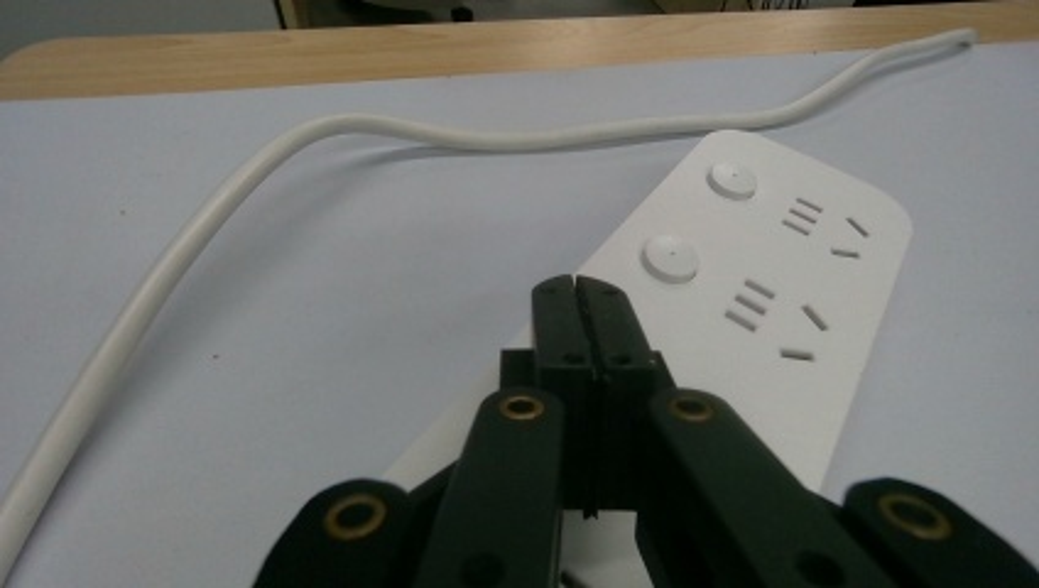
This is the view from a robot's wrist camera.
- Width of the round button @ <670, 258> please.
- 0.014 meters
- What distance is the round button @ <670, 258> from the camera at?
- 0.136 meters
